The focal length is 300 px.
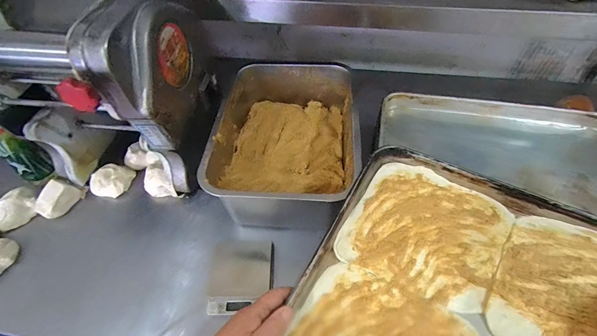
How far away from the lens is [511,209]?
16.66 inches

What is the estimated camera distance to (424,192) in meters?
0.443

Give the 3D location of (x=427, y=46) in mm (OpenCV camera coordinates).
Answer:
(372, -348, 873)

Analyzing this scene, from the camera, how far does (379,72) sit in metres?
0.966

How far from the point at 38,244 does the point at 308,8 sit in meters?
0.772

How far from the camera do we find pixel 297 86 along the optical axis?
2.350 feet

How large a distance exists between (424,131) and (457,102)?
3.67 inches

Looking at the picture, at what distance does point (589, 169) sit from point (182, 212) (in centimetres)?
73.8

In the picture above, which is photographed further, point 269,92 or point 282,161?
point 269,92

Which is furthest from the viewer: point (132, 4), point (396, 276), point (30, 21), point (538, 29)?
point (538, 29)

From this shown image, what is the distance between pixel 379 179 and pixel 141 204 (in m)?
0.497

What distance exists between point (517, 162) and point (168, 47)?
23.39 inches

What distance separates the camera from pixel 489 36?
0.816 m

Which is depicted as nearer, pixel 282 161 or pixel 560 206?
pixel 560 206

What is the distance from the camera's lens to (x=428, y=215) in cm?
42.0

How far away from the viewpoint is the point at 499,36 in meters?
0.813

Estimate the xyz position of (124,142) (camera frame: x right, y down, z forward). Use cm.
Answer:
(-39.4, -5.9, 69.1)

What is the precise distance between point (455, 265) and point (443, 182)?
0.125 metres

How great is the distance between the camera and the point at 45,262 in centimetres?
59.2

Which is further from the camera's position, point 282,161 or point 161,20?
point 282,161

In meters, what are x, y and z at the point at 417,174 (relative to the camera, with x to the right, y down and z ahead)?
(0.180, 0.010, 0.463)

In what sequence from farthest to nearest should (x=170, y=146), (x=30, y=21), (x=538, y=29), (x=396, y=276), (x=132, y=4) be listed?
(x=538, y=29)
(x=30, y=21)
(x=170, y=146)
(x=132, y=4)
(x=396, y=276)

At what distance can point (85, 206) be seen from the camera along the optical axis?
0.637 m
